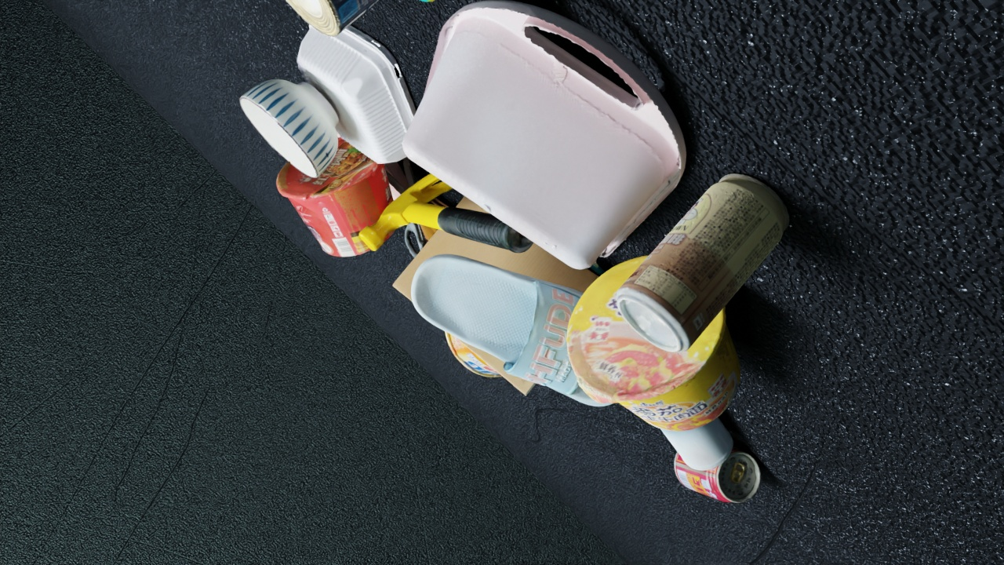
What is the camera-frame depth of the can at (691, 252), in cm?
47.2
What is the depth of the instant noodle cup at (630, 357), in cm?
63.4
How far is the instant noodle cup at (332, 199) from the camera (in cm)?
91.7
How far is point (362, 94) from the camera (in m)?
0.783
